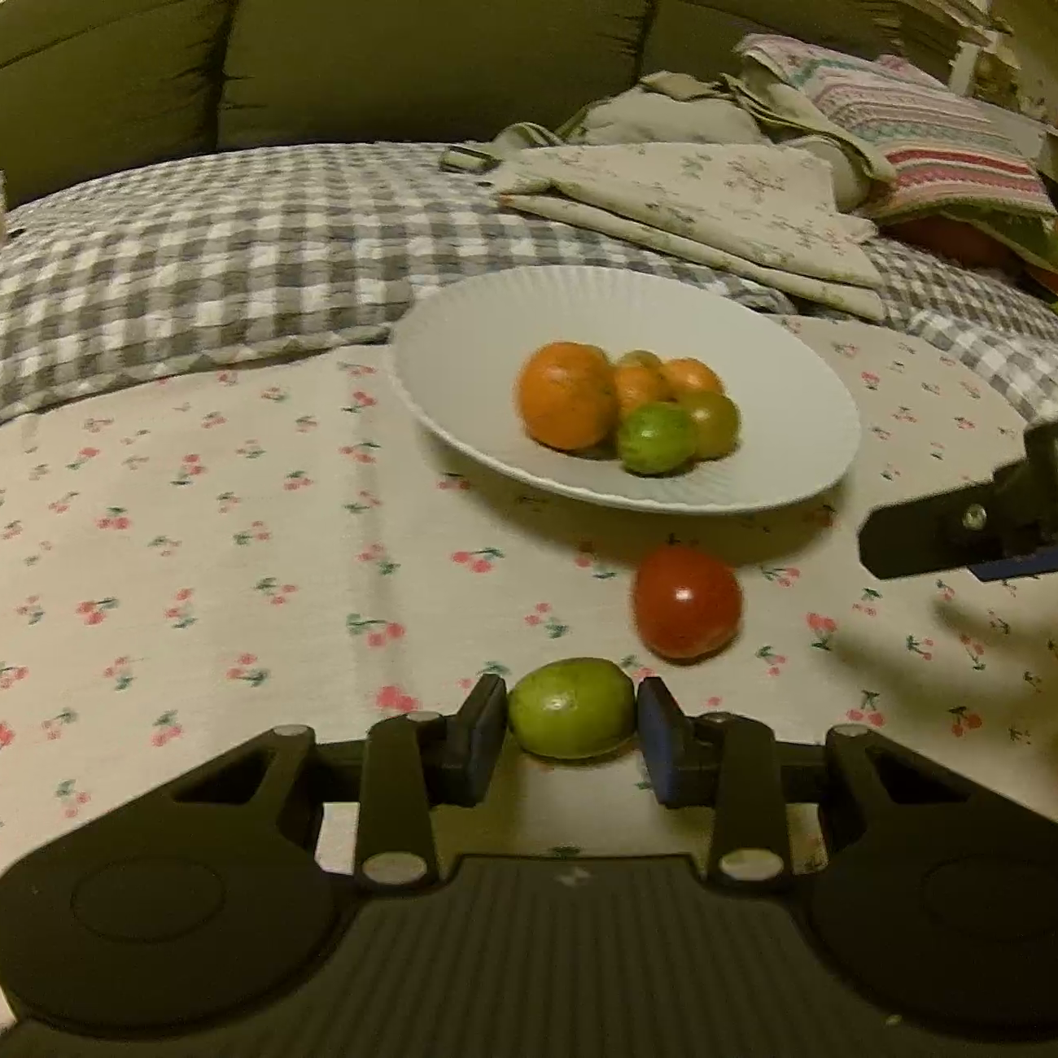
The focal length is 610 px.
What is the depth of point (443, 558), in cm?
21.2
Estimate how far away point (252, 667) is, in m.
0.169
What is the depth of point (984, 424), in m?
0.314
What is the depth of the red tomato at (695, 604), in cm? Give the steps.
Actual size ~ 3.6 cm
Edge pixels: (631, 604), (742, 604)
Size in the image = 742 - 631 = 111 px
Depth = focal length * actual size / size in the image = 610 * 3.6 / 111 = 19.8 cm
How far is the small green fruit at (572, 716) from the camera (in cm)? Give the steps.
Actual size ~ 2.7 cm
Edge pixels: (566, 659), (578, 764)
Size in the image = sqrt((578 - 566)**2 + (764 - 659)**2) = 106 px
Depth = focal length * actual size / size in the image = 610 * 2.7 / 106 = 15.5 cm
